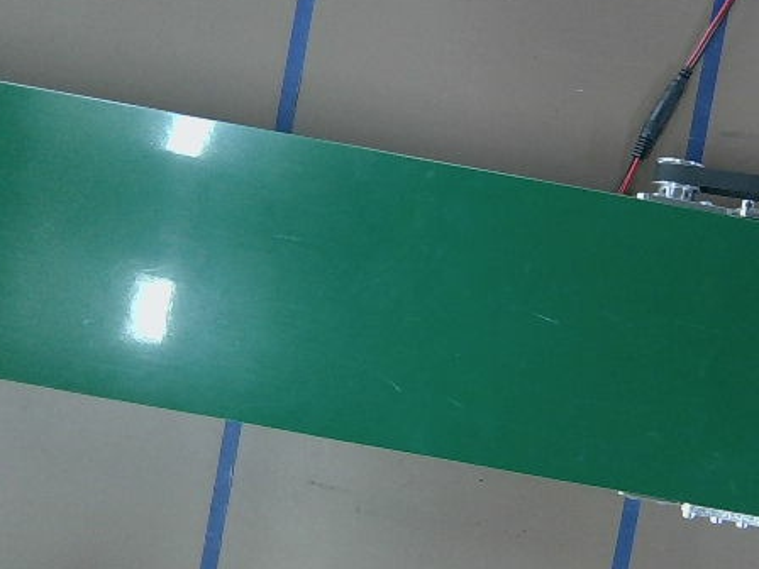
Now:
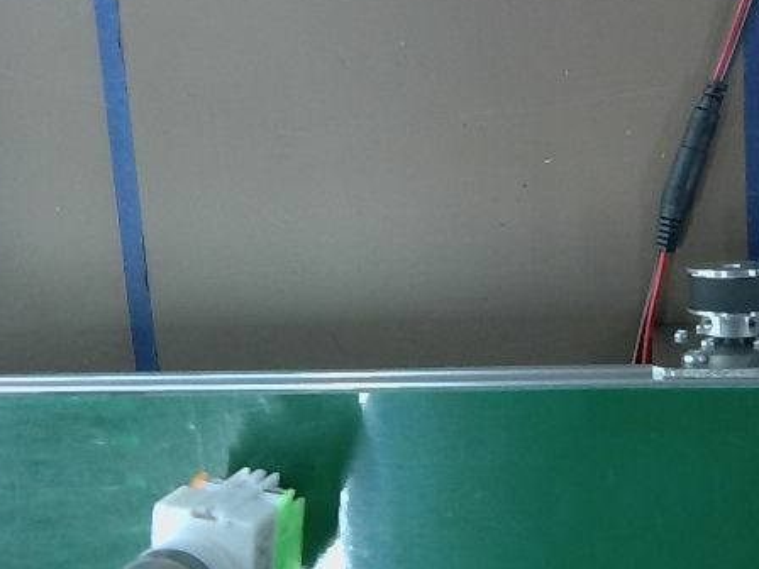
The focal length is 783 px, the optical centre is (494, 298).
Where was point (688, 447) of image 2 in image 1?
[648, 237]
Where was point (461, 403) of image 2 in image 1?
[529, 189]
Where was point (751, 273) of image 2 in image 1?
[692, 164]
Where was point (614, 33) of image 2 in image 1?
[635, 27]
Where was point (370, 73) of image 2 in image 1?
[485, 10]
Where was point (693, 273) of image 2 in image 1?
[660, 160]
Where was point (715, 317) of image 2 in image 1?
[668, 185]
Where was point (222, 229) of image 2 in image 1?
[361, 81]
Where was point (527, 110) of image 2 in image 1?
[575, 58]
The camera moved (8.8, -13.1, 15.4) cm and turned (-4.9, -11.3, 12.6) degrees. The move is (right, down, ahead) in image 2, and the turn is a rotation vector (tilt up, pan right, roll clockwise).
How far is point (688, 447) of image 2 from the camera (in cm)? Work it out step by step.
Same point in image 1: (648, 237)
Lens distortion: small
Corrected for the turn = (648, 237) rotated by (4.9, 11.3, -12.6) degrees = (793, 111)
Parallax in y = 111 - 447 = -336 px
Pixels from centre = 111 - 298 = -187 px
Depth = (focal length * move down - pixels from centre * move ahead) / parallax = (783 * (-13.1) - (-187) * 15.4) / (-336) = (-10257.3 - (-2879.8)) / (-336) = -7377.5 / (-336) = 22.0 cm
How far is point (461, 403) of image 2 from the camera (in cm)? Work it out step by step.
Same point in image 1: (529, 189)
Lens distortion: small
Corrected for the turn = (529, 189) rotated by (4.9, 11.3, -12.6) degrees = (654, 94)
Parallax in y = 94 - 403 = -309 px
Pixels from centre = 94 - 298 = -204 px
Depth = (focal length * move down - pixels from centre * move ahead) / parallax = (783 * (-13.1) - (-204) * 15.4) / (-309) = (-10257.3 - (-3141.6)) / (-309) = -7115.7 / (-309) = 23.0 cm
